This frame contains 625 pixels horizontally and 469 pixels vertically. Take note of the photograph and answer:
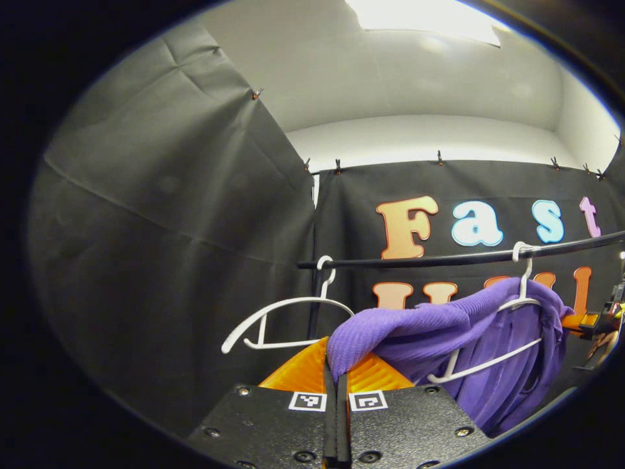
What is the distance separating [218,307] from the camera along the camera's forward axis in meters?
0.430

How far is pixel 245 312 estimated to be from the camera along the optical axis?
0.508 metres

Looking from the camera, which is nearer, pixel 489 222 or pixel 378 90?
pixel 489 222

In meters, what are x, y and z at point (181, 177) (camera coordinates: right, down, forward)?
(-0.286, -0.138, 0.371)

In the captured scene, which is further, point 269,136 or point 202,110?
point 269,136

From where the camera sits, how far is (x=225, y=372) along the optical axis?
381mm

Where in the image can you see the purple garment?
(442, 326)

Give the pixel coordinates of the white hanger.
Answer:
(498, 361)

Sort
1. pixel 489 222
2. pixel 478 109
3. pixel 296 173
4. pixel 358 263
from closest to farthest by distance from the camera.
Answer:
pixel 358 263, pixel 489 222, pixel 296 173, pixel 478 109

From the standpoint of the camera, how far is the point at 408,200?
0.837 m

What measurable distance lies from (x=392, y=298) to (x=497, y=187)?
765 mm

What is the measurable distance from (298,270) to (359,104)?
1.984m

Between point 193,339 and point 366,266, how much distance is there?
1.310 feet

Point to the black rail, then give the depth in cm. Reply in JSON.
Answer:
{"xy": [442, 260], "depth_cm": 25.7}

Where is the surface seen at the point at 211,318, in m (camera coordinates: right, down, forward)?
(-0.238, 0.213, 0.403)

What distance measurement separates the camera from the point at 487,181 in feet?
2.261

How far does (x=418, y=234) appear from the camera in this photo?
74.9 cm

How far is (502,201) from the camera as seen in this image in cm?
61.5

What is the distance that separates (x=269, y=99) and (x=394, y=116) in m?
1.335

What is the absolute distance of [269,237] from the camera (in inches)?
25.97
